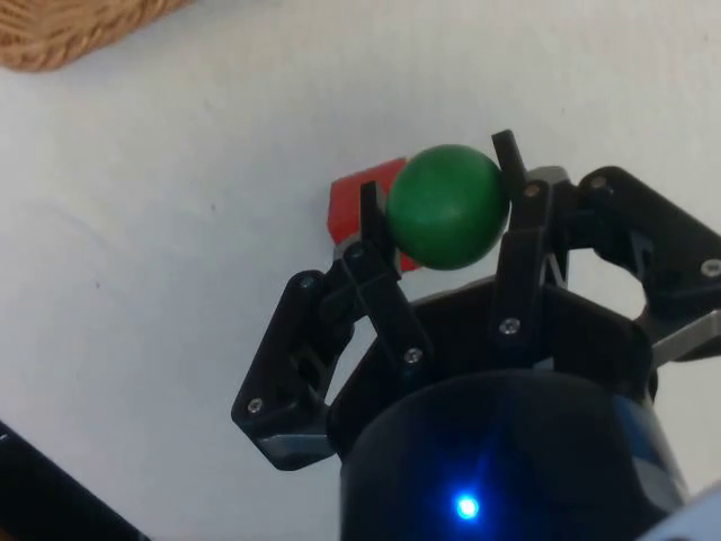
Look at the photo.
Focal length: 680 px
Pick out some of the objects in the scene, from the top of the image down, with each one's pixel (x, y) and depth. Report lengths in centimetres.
wicker basket: [35, 35], 32.2 cm
red block: [344, 202], 40.5 cm

